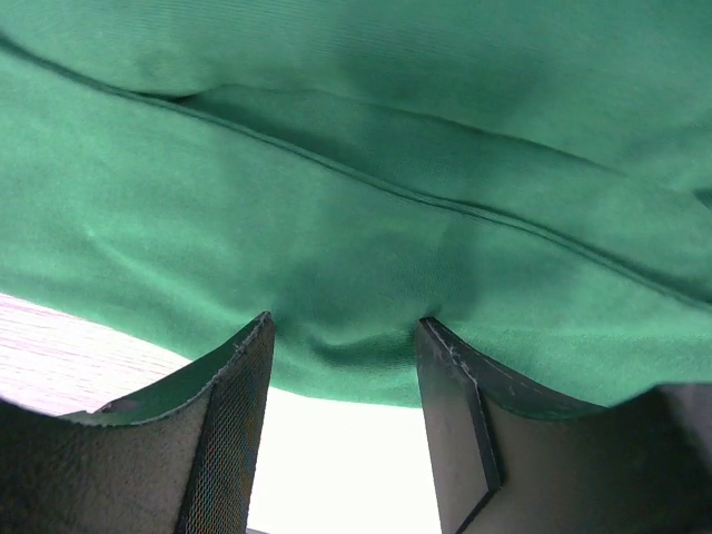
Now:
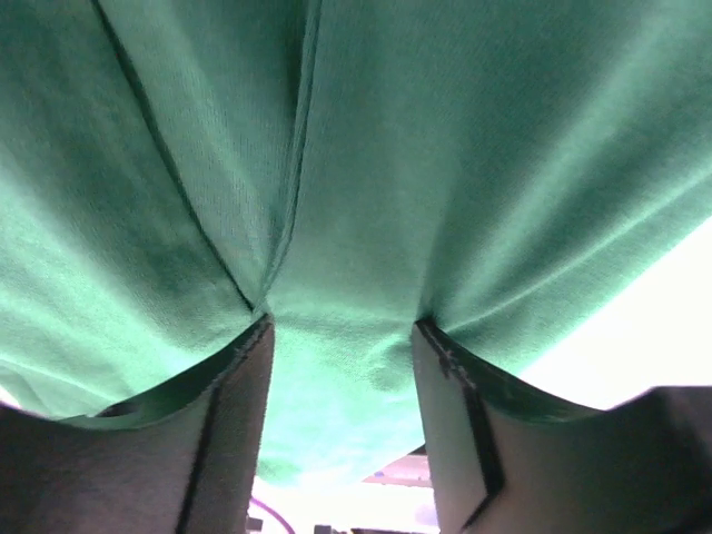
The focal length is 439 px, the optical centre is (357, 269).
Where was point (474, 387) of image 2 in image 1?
on the gripper
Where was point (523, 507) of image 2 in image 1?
on the gripper
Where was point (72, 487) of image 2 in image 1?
on the gripper
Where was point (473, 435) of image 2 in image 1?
on the gripper
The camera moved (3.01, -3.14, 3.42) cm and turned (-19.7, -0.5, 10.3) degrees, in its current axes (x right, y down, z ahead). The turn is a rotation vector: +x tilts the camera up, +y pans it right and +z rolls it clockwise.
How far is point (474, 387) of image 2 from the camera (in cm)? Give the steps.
In image 1: it moves with the camera, so can't triangulate
Depth ≈ 8.5 cm
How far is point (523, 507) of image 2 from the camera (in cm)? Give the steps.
In image 1: it moves with the camera, so can't triangulate
Depth ≈ 6.5 cm
